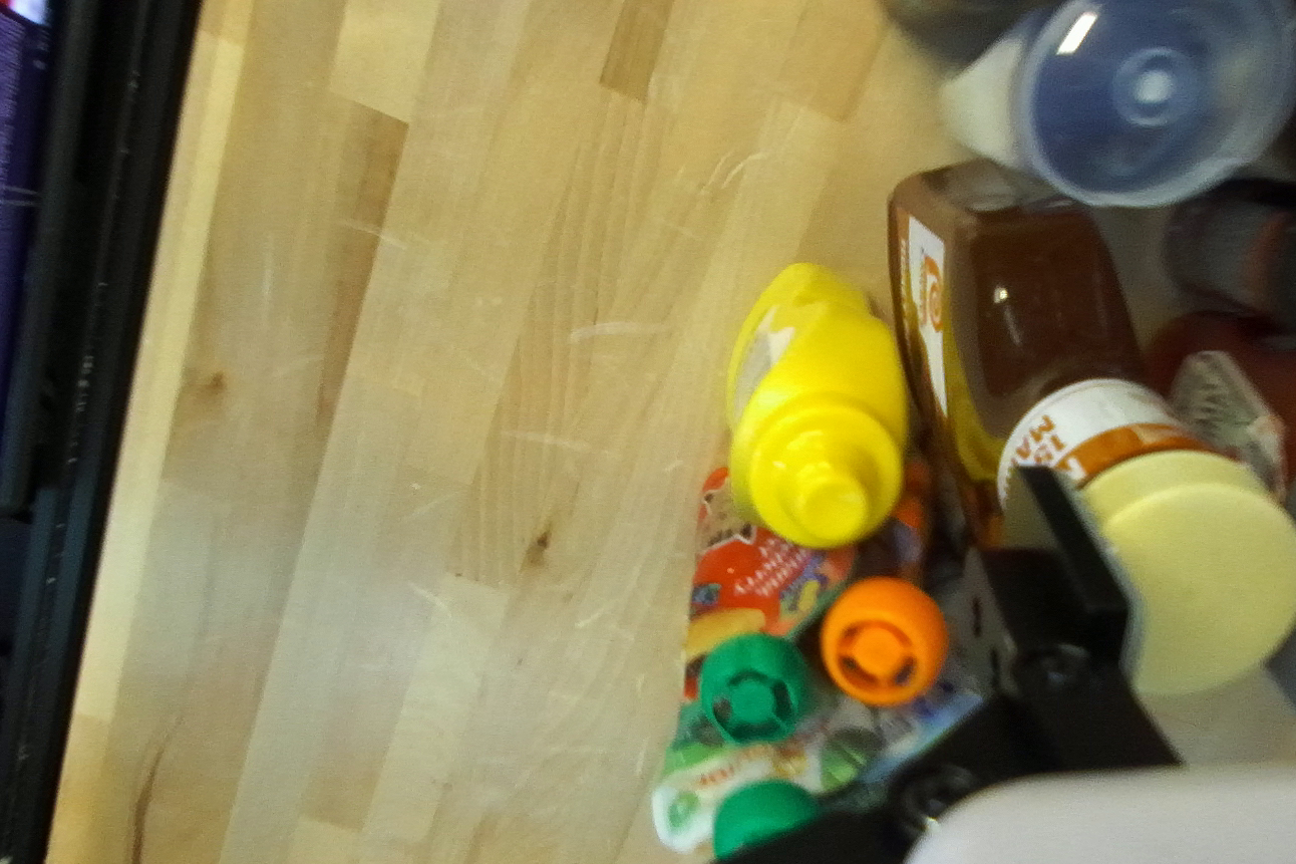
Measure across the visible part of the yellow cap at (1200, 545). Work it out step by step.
True size ~ 3.5 cm
Endpoints: (1175, 451), (1235, 676)
Size in pixels = sqrt((1235 - 1175)**2 + (676 - 451)**2) = 233 px
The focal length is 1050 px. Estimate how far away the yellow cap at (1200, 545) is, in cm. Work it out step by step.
Depth = focal length * true size / size in pixels = 1050 * 3.5 / 233 = 15.8 cm
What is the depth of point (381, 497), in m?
0.417
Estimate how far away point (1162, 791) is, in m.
0.092
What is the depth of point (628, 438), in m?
0.411
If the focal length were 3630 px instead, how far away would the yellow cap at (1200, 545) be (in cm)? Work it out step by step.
Depth = focal length * true size / size in pixels = 3630 * 3.5 / 233 = 54.5 cm
